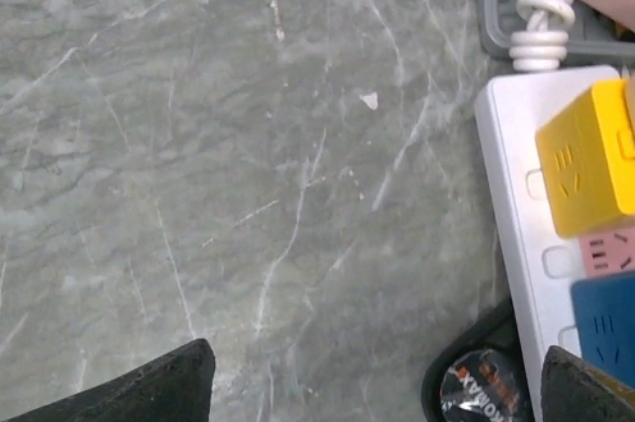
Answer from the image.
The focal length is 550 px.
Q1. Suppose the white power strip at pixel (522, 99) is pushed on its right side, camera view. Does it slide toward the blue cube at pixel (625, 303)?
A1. No.

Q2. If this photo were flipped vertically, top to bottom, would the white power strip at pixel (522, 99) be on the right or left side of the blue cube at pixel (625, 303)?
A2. Left.

